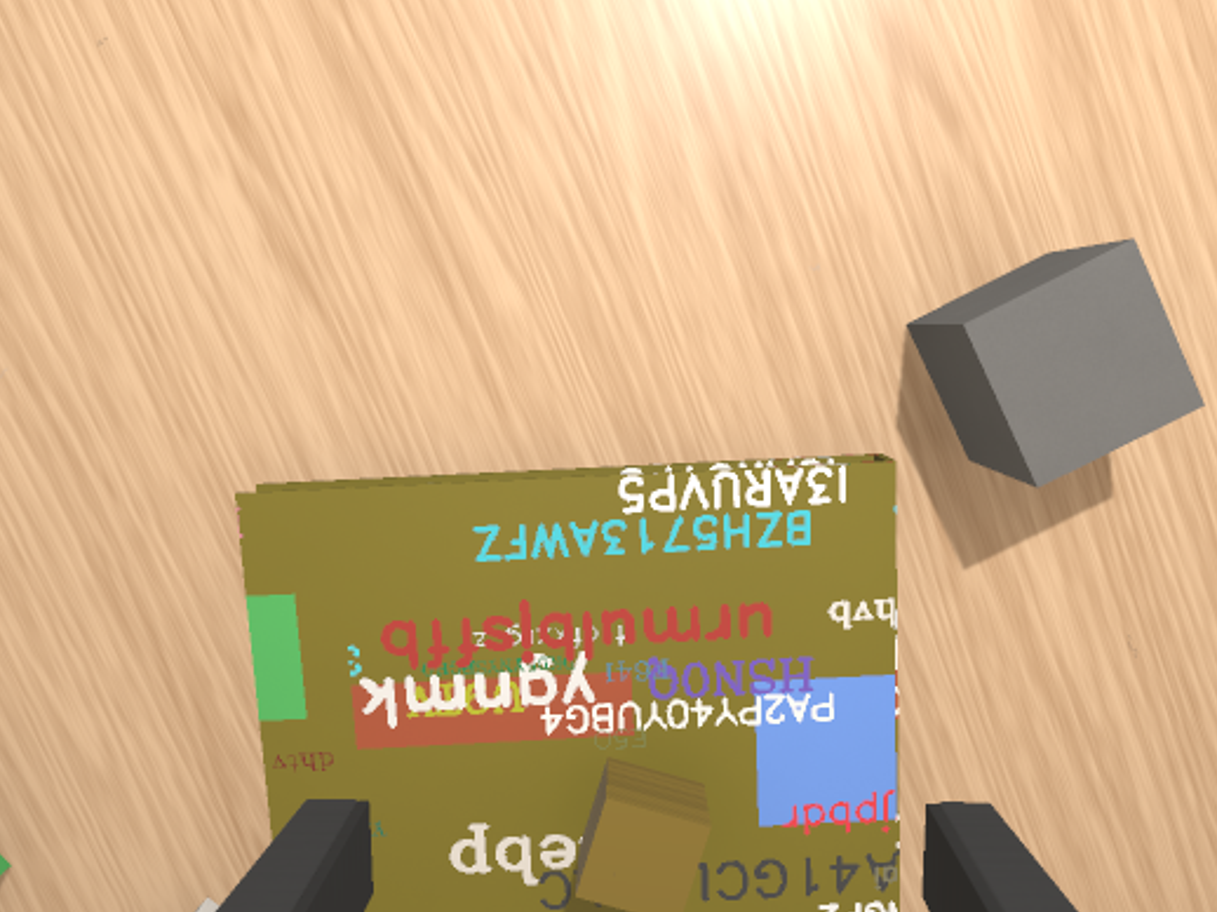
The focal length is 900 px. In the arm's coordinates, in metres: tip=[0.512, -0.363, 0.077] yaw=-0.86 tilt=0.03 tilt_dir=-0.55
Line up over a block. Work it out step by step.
Block: pixel (642, 840)
Spot straight below the gripper: (638, 639)
Offset right in the picture ≈ 0.001 m
Offset up in the picture ≈ -0.039 m
Picture right, in the arm's axes = (cos(yaw), sin(yaw)) = (cos(-0.86), sin(-0.86)) = (0.652, -0.758)
Picture up, in the arm's axes = (-sin(yaw), cos(yaw)) = (0.758, 0.652)
Move = offset right · picture right + offset up · picture up = 0.001 · (0.652, -0.758) + (-0.039) · (0.758, 0.652) = (-0.029, -0.026) m
New position = tip + move = (0.512, -0.363) + (-0.029, -0.026) = (0.483, -0.389) m
Length of the move = √((-0.029)² + (-0.026)²) = 0.039 m
Lined up before the move (within 0.02 m)? 0.039 ≥ 0.02, so no
